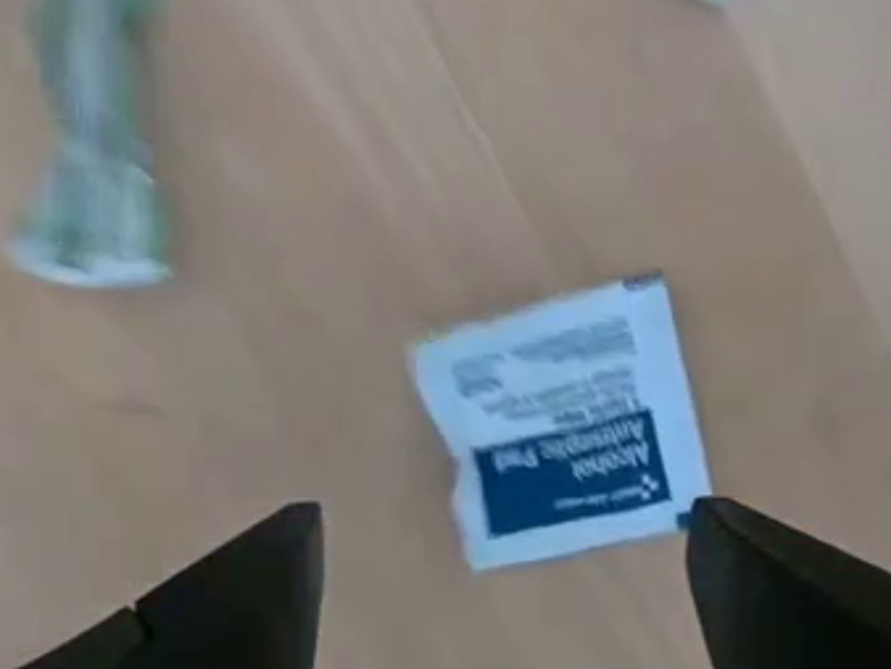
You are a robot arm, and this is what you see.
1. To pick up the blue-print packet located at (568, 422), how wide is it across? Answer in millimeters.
Somewhere near 46 mm.
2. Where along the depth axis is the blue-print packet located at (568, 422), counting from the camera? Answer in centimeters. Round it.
Approximately 16 cm.
